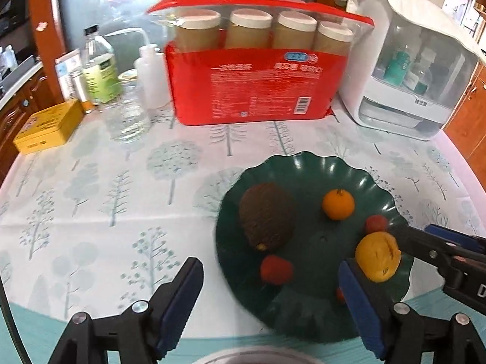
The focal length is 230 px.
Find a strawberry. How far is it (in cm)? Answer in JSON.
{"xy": [276, 270], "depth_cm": 21.2}
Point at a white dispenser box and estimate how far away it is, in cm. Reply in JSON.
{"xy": [411, 70], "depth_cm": 31.8}
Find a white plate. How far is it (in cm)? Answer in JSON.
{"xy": [270, 360], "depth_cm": 18.8}
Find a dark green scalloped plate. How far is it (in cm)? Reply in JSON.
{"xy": [307, 174], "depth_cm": 30.8}
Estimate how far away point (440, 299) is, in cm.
23.4
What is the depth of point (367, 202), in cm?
29.5
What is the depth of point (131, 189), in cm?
27.8
